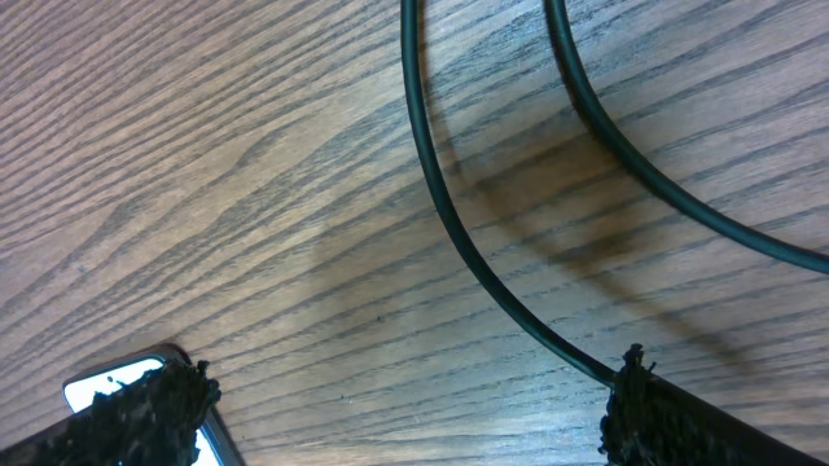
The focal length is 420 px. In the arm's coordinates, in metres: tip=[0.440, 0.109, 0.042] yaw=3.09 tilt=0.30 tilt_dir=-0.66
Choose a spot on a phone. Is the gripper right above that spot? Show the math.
Phone: at (101, 379)
Where the gripper would land: (448, 297)
Offset right in the picture ≈ -0.155 m
Offset up in the picture ≈ -0.055 m
Picture right, in the arm's axes = (cos(yaw), sin(yaw)) = (cos(3.09), sin(3.09)) = (-0.999, 0.052)
Picture up, in the arm's axes = (-sin(yaw), cos(yaw)) = (-0.052, -0.999)
Move = offset right × picture right + offset up × picture up = -0.155 × (-0.999, 0.052) + (-0.055) × (-0.052, -0.999) = (0.158, 0.047) m
Target = tip + move = (0.440, 0.109) + (0.158, 0.047) = (0.598, 0.156) m
Distance to move = √(0.158² + 0.047²) = 0.165 m
Lined up (within 0.02 m)? 0.165 ≥ 0.02, so no
